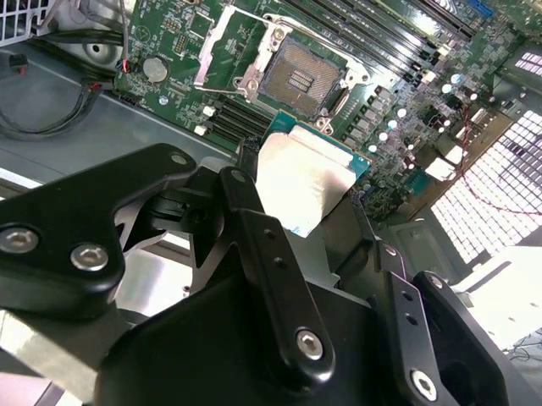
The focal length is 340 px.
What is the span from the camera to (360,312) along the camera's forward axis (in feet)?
0.30

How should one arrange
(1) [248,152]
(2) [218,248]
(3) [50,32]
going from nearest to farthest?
(2) [218,248] → (1) [248,152] → (3) [50,32]

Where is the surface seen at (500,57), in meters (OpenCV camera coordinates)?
(0.193, -0.119, 0.277)

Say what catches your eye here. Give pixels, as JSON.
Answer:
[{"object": "cpu cover", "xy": [212, 56]}]

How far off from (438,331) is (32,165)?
8.76 inches

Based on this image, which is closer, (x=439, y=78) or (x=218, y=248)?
(x=218, y=248)

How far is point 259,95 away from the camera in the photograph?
29.6cm

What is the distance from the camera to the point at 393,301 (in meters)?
0.09

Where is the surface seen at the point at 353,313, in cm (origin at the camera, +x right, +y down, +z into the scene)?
(2.2, 3.0, 8.9)

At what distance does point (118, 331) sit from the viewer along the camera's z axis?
64 mm

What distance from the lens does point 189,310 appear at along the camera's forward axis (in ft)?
0.22

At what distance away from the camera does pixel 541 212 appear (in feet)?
0.73

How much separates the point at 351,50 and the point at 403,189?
0.504 feet

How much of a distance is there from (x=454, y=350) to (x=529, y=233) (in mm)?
175

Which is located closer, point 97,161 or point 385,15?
point 97,161

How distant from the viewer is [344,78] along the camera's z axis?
0.29 m

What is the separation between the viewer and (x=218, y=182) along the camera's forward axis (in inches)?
4.45

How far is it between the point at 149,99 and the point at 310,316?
0.929 ft
